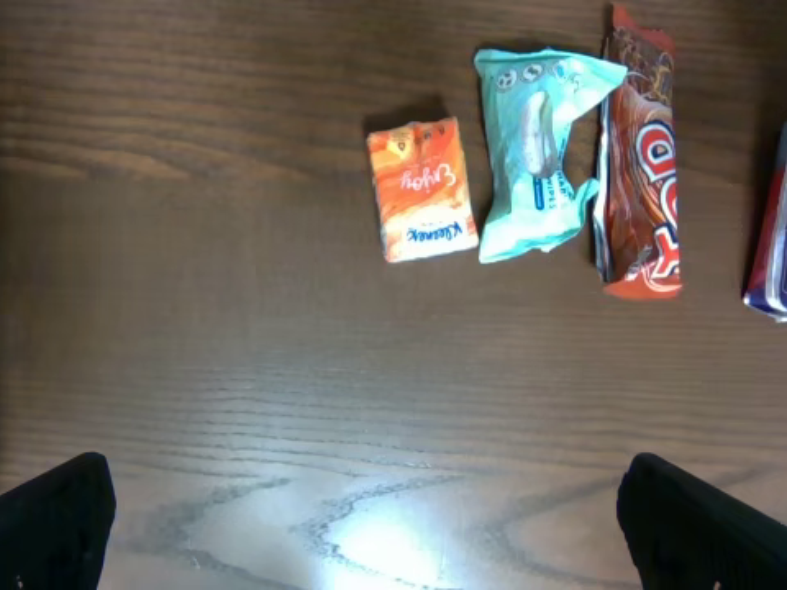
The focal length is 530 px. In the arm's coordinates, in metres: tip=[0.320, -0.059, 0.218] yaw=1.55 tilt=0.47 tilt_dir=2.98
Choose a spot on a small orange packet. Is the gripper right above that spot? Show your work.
Small orange packet: at (413, 149)
Where the gripper would land: (337, 354)
Error right in the image: about 0.041 m
Error up in the image: about 0.117 m
Image right, in the arm's axes = (cos(yaw), sin(yaw)) = (cos(1.55), sin(1.55)) = (0.021, 1.000)
Image up, in the arm's axes = (-sin(yaw), cos(yaw)) = (-1.000, 0.021)
Move = error right * image right + error up * image up = 0.041 * (0.021, 1.000) + 0.117 * (-1.000, 0.021) = (-0.116, 0.043) m
Goal = tip + move = (0.320, -0.059) + (-0.116, 0.043) = (0.204, -0.016) m
Distance to move = sqrt((-0.116)^2 + 0.043^2) = 0.124 m
Lined up (within 0.02 m)? 0.124 >= 0.02, so no
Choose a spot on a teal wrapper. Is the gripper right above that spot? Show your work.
Teal wrapper: at (548, 84)
Where the gripper would land: (337, 354)
Error right in the image: about 0.111 m
Error up in the image: about 0.150 m
Image right, in the arm's axes = (cos(yaw), sin(yaw)) = (cos(1.55), sin(1.55)) = (0.021, 1.000)
Image up, in the arm's axes = (-sin(yaw), cos(yaw)) = (-1.000, 0.021)
Move = error right * image right + error up * image up = 0.111 * (0.021, 1.000) + 0.150 * (-1.000, 0.021) = (-0.148, 0.114) m
Goal = tip + move = (0.320, -0.059) + (-0.148, 0.114) = (0.172, 0.055) m
Distance to move = sqrt((-0.148)^2 + 0.114^2) = 0.187 m
Lined up (within 0.02 m)? 0.187 >= 0.02, so no
